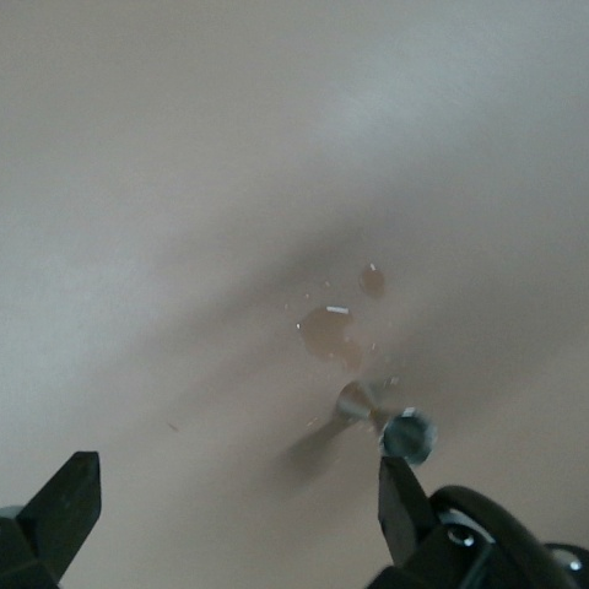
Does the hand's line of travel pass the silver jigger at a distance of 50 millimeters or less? No.
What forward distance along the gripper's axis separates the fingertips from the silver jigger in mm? 327
